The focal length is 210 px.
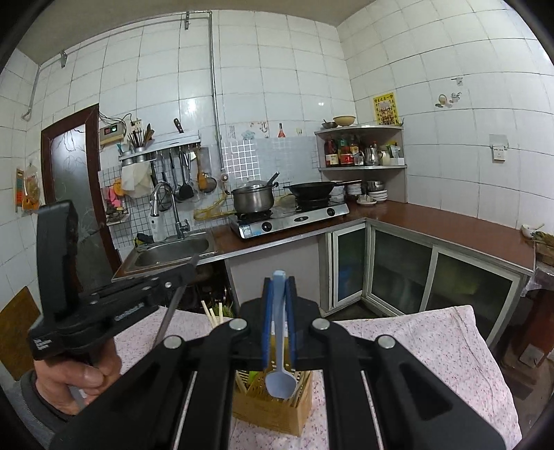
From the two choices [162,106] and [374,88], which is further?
[374,88]

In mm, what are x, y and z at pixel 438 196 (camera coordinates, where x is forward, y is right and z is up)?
(1246, 1200, 235)

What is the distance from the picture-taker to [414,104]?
3.915 ft

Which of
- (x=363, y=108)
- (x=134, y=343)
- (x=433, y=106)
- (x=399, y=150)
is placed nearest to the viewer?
(x=134, y=343)

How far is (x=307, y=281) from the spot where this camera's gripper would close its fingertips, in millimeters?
1250

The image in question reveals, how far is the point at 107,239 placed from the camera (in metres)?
1.222

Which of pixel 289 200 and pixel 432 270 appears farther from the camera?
pixel 289 200

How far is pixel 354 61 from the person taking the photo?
154.3 centimetres

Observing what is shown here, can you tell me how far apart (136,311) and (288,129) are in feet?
5.627

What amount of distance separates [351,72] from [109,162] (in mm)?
2306

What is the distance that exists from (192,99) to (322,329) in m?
1.659

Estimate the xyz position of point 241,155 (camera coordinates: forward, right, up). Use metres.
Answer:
(1.494, -0.266, 0.530)

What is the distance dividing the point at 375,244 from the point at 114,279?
1.549 meters

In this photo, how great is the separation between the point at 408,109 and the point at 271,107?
3.644 feet

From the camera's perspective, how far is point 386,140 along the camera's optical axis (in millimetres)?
1517

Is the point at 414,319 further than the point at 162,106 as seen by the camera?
No

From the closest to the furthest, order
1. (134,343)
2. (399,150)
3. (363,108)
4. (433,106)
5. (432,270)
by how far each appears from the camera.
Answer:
(134,343), (432,270), (433,106), (399,150), (363,108)

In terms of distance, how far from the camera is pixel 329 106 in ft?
5.535

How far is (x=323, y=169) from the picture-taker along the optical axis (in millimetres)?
1727

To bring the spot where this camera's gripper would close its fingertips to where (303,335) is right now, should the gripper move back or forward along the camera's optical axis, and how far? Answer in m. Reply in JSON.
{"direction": "back", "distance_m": 0.051}

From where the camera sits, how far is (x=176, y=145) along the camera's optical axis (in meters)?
1.206

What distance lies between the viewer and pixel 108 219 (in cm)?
106.7

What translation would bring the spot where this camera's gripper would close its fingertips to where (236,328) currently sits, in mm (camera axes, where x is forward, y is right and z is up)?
(-52, -17, -4)

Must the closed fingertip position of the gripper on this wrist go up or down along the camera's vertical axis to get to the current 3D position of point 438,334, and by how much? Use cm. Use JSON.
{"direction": "down", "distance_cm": 21.4}

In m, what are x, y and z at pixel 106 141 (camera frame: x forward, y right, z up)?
(1.040, -1.205, 0.606)

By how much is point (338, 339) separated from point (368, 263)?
1.448 m

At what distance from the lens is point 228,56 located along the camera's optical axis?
1261 mm
